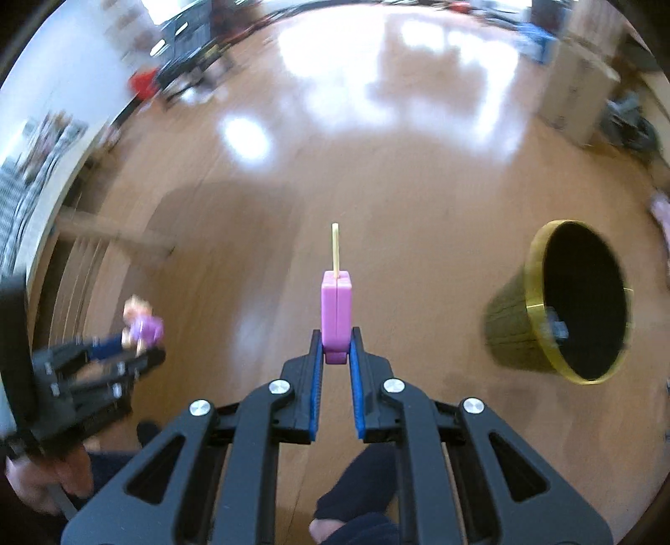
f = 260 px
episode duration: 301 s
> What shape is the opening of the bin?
Round
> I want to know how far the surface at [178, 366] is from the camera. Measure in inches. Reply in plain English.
It's 21.9 in away.
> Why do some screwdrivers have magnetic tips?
The magnet holds steel screws on the tip so they don't drop while being started.
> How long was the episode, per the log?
301 s
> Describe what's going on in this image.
A gripper holds a pink toy popsicle over a shiny wood-look floor, with a bin on the right and a second gripper holding a small doll-like toy on the left.
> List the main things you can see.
Two black grippers, a toy popsicle, a small doll-like toy, a bin with a gold rim, cardboard boxes and a shiny floor.
